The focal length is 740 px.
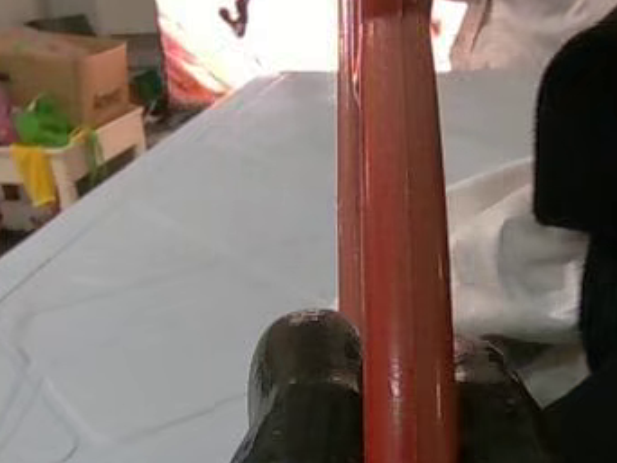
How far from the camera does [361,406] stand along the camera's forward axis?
7.1cm

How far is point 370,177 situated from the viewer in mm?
78

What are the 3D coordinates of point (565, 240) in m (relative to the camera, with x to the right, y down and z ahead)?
(0.082, 0.003, 0.234)

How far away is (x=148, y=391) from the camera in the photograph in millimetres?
267

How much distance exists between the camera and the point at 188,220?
422 mm

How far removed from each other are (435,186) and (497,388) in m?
0.022

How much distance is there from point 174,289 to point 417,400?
291 millimetres

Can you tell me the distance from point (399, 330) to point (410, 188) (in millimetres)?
16

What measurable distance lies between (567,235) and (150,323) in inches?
6.92

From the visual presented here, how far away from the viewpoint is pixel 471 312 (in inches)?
9.38

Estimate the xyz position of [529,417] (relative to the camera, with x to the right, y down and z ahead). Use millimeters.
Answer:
(21, 18, 68)

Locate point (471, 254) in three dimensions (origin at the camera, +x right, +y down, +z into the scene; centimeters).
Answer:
(5.4, 0.8, 24.3)

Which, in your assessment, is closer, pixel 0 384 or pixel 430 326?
pixel 430 326

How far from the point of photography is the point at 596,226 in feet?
0.726

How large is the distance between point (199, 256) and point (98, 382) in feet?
0.368

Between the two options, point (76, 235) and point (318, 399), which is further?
point (76, 235)

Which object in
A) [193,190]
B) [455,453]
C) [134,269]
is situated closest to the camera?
[455,453]

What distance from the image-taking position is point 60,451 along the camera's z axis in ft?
0.787

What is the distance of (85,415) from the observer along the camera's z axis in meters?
0.257

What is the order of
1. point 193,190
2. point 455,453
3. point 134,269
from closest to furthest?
1. point 455,453
2. point 134,269
3. point 193,190

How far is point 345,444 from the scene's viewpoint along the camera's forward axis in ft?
0.212

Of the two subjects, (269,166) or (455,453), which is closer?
(455,453)

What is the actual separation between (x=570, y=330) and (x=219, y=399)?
12.3cm
